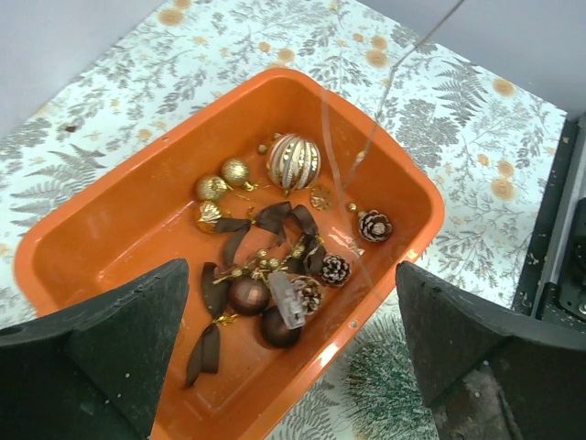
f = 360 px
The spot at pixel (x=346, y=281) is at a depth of 17.2 inches.
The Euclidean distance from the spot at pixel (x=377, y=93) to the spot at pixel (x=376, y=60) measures 2.9 inches.
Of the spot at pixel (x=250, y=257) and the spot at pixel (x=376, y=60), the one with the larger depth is the spot at pixel (x=376, y=60).
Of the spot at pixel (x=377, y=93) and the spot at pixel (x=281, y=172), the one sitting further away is the spot at pixel (x=377, y=93).
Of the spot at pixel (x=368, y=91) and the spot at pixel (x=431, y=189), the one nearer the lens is the spot at pixel (x=431, y=189).
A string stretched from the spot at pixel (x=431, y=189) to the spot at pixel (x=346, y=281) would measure 5.8 inches.
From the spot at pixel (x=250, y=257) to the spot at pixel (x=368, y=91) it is 13.8 inches.
